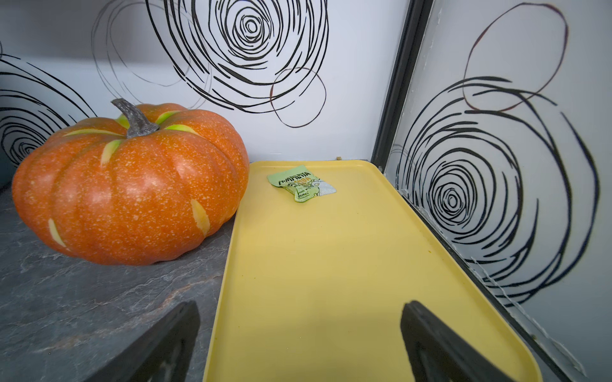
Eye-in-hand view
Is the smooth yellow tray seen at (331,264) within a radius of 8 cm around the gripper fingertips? No.
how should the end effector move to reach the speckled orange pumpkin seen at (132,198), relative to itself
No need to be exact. 14 cm to the left, 0 cm up and 10 cm forward.
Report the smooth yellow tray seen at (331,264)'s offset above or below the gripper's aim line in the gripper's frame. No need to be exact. 10 cm down.
